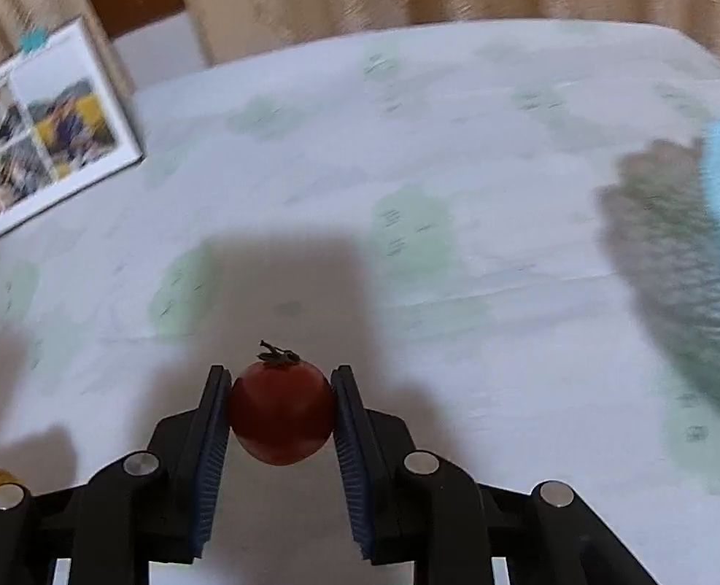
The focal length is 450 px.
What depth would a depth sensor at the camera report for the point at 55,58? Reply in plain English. Roughly 0.274 m.
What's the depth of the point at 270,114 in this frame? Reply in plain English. 0.343 m or so.
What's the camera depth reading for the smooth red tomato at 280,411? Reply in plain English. That's 0.107 m.
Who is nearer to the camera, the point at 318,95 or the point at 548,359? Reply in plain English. Closer: the point at 548,359
